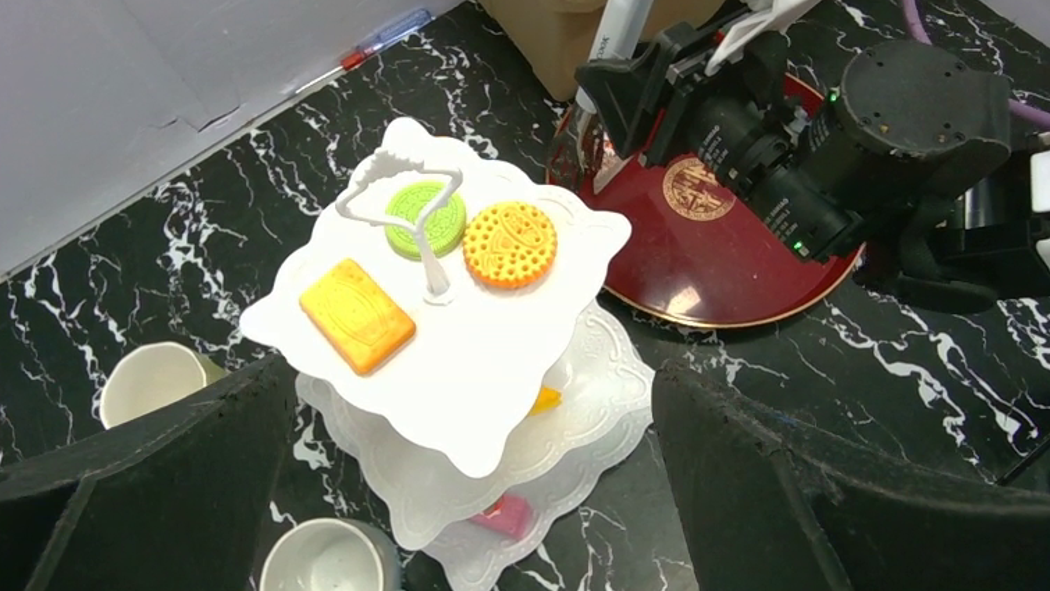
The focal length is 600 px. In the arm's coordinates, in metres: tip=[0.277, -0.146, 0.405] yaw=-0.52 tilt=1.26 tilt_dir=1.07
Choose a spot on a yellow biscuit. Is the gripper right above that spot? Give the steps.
Yellow biscuit: pixel (358, 316)
Where the gripper would land: (492, 438)
Error right in the picture ≈ -0.066 m
Error up in the picture ≈ 0.060 m
Picture right, in the arm's axes = (cos(yaw), sin(yaw)) = (cos(-0.52), sin(-0.52)) = (0.868, -0.497)
Picture up, in the arm's axes = (-sin(yaw), cos(yaw)) = (0.497, 0.868)
Move = error right × picture right + error up × picture up = -0.066 × (0.868, -0.497) + 0.060 × (0.497, 0.868) = (-0.027, 0.085) m
New position = tip + move = (0.277, -0.146) + (-0.027, 0.085) = (0.250, -0.061) m
Length of the move = √((-0.027)² + 0.085²) = 0.089 m
Lined up (within 0.02 m)? 0.089 ≥ 0.02, so no
